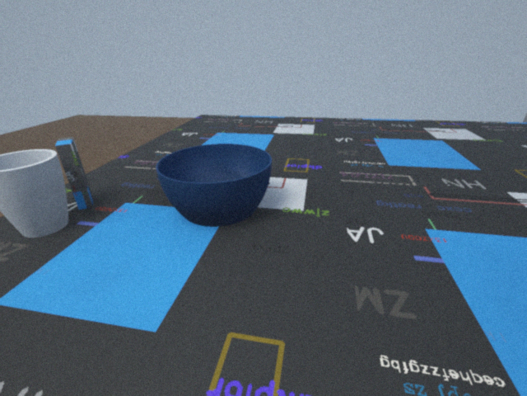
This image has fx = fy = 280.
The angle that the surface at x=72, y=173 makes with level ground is 90 deg.
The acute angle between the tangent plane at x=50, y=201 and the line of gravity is 9 deg.
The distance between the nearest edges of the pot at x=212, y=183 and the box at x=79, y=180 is 0.082 metres.
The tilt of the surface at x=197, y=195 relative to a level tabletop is 84 deg.
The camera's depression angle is 28 deg.
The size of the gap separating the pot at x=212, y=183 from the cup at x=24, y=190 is 0.082 metres.
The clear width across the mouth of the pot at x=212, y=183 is 0.108 metres.
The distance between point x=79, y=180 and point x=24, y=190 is 0.059 metres.
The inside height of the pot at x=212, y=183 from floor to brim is 0.046 metres.
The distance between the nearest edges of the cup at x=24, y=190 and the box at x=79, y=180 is 0.005 metres.
